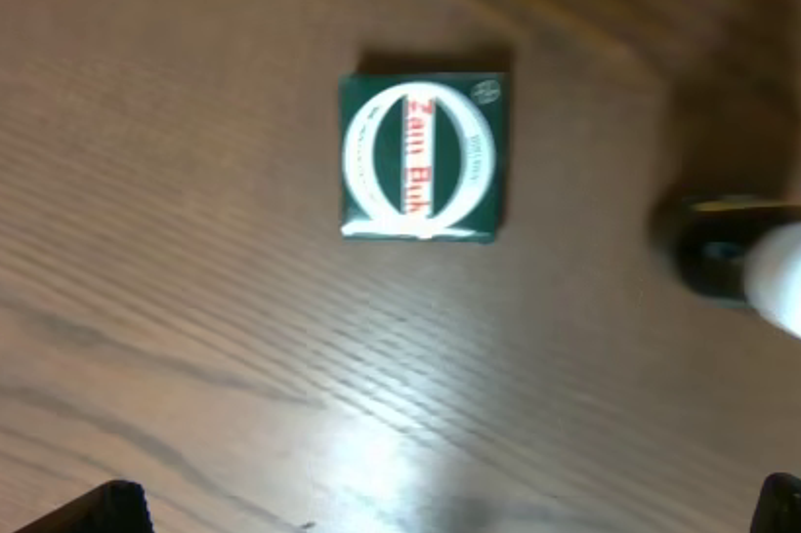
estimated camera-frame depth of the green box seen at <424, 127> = 23.9 cm.
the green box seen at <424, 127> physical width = 6.2 cm.
